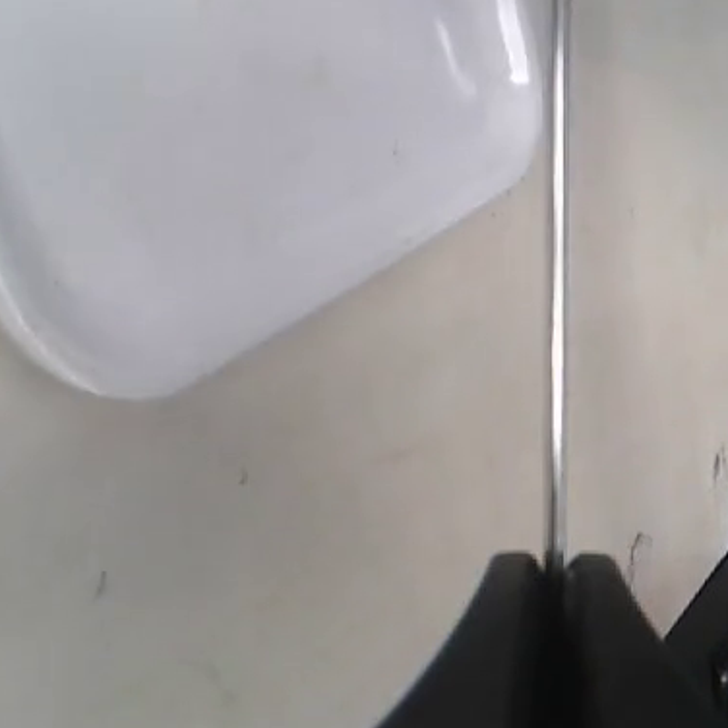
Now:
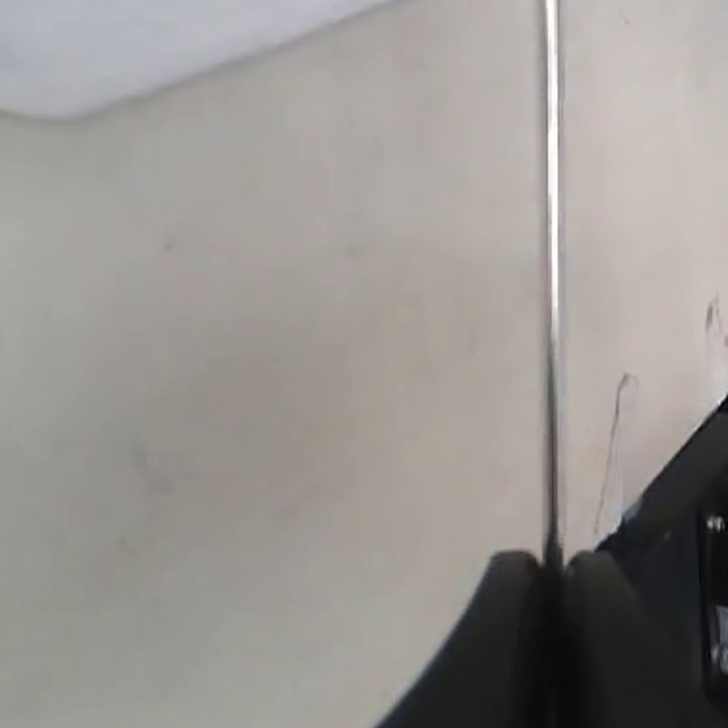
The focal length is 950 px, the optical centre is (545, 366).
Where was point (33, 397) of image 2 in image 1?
[127, 628]
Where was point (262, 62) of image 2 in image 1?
[320, 309]
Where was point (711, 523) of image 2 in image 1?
[725, 678]
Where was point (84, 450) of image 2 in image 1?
[166, 668]
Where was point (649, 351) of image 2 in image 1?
[661, 505]
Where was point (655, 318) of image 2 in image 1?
[666, 473]
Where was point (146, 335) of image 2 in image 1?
[219, 560]
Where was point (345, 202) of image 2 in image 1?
[387, 415]
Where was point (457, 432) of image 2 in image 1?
hidden
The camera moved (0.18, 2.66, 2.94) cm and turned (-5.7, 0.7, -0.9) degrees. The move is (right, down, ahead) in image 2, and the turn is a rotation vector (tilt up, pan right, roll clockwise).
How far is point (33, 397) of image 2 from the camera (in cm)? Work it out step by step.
Match in image 1: (127, 628)
Lens distortion: small
Corrected for the turn = (127, 628) rotated by (5.7, -0.7, 0.9) degrees = (119, 523)
Shift in y = 523 − 397 = 126 px
Pixels from centre = 523 − 366 = 157 px
Depth = (focal length × move down − pixels from centre × move ahead) ÷ shift = (950 × 2.66 − 157 × 2.94) ÷ 126 = (2527 − 461.58) ÷ 126 = 2065.42 ÷ 126 = 16.4 cm
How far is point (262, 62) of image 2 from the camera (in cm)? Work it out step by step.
Match in image 1: (320, 309)
Lens distortion: small
Corrected for the turn = (320, 309) rotated by (5.7, -0.7, 0.9) degrees = (307, 209)
Shift in y = 209 − 62 = 147 px
Pixels from centre = 209 − 366 = -157 px
Depth = (focal length × move down − pixels from centre × move ahead) ÷ shift = (950 × 2.66 − (-157) × 2.94) ÷ 147 = (2527 − (-461.58)) ÷ 147 = 2988.58 ÷ 147 = 20.3 cm
